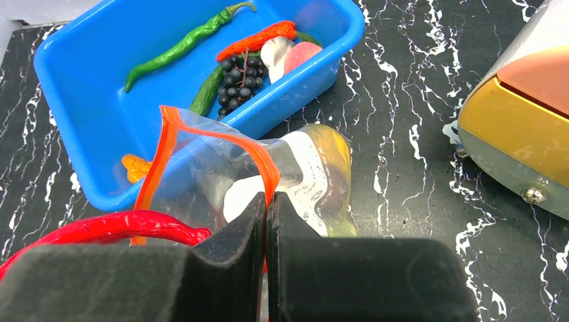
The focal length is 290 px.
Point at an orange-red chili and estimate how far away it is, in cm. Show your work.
Pixel: (258, 37)
Edges: (219, 52), (295, 27)
Apparent size = sqrt((295 - 219)**2 + (52 - 27)**2) = 80 px
Real size ~ 13.4 cm
Distance = focal length * real size / apparent size = 290 * 13.4 / 80 = 48.6 cm
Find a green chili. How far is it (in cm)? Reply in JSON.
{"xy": [181, 45], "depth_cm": 50.9}
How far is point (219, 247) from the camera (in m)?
0.080
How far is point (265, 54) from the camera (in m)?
0.446
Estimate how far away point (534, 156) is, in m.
0.271
